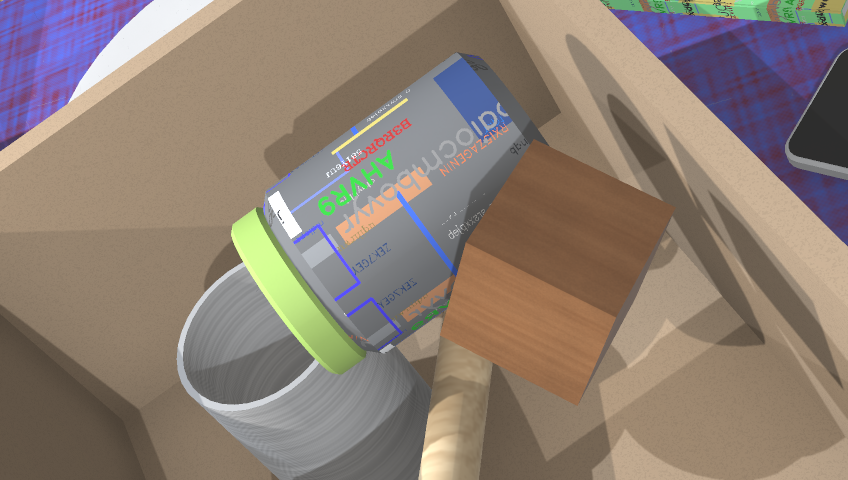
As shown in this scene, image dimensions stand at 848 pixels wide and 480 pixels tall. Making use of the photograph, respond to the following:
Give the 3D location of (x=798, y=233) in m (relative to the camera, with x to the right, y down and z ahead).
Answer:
(0.114, -0.002, 0.460)

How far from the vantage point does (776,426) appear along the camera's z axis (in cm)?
61.5

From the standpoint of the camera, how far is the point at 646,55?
1.742 ft

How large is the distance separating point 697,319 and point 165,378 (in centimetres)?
27.6

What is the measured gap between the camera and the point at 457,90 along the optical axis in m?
0.55

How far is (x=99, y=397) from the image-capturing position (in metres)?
0.76

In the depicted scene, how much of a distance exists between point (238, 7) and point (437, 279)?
6.99 inches

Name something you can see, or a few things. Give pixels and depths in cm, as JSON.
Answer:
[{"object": "jar", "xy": [385, 213], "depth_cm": 53.9}]

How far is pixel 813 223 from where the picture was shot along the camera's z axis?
0.46 m

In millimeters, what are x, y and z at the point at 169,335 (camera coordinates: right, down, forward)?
(-127, 48, 753)

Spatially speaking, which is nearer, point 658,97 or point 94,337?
point 658,97

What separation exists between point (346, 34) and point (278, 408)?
0.597 ft

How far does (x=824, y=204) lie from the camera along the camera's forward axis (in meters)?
0.67

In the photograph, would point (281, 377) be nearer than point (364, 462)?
No

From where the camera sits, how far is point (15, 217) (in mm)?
673

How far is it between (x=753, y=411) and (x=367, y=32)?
0.24 metres

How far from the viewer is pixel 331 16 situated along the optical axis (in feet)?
2.22

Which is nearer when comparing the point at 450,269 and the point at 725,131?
the point at 725,131
